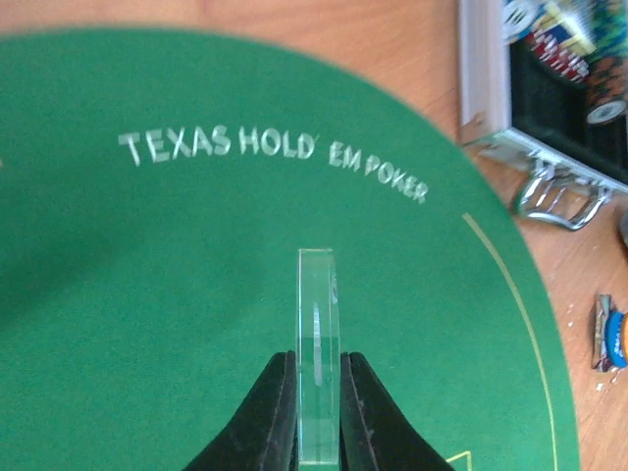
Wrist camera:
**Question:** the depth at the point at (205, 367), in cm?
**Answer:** ~15.0 centimeters

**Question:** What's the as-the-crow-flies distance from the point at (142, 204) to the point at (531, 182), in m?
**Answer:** ~0.245 meters

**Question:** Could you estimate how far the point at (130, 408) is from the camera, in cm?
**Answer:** ~13.4 centimeters

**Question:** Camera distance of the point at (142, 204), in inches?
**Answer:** ~5.6 inches

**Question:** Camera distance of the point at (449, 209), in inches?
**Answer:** ~9.5 inches

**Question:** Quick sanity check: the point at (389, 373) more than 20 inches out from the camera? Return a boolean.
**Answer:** false

